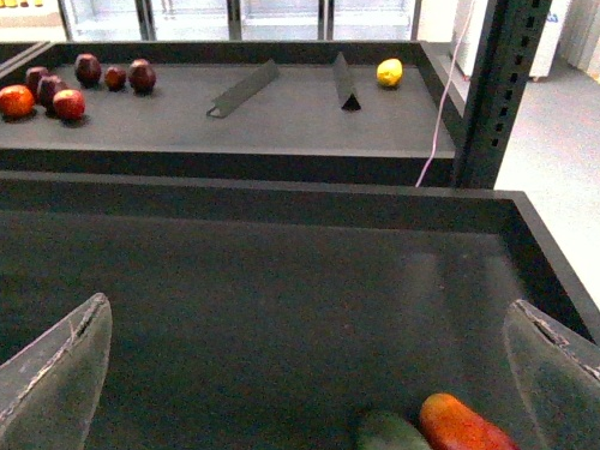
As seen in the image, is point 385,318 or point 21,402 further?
point 385,318

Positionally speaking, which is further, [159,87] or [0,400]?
[159,87]

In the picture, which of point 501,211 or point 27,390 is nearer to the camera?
point 27,390

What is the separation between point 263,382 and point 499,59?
1.806ft

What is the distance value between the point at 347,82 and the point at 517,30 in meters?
0.676

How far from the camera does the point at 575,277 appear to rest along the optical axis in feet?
2.020

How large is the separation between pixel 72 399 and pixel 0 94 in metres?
1.373

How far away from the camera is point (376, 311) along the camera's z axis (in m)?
0.664

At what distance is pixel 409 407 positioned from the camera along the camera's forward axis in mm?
539

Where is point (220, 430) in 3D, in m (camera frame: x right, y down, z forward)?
(-0.086, 0.219, 0.512)

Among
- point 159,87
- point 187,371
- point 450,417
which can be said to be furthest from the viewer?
point 159,87

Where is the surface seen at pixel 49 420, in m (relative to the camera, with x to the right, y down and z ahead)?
(-0.040, 0.031, 0.074)

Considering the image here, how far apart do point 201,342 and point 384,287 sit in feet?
0.893

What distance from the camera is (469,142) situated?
795mm

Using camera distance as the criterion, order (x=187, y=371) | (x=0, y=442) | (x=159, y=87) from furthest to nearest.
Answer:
(x=159, y=87) > (x=187, y=371) > (x=0, y=442)

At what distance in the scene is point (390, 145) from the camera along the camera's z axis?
105.1 cm

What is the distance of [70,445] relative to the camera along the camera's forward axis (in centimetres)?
8.3

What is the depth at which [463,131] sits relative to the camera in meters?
0.800

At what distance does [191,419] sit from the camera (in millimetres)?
522

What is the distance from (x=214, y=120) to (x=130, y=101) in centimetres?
28.4

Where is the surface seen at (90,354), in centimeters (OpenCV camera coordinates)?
(-3.8, 2.4, 8.6)

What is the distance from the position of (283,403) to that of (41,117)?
1.031 m

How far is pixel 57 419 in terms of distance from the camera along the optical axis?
7.6 centimetres
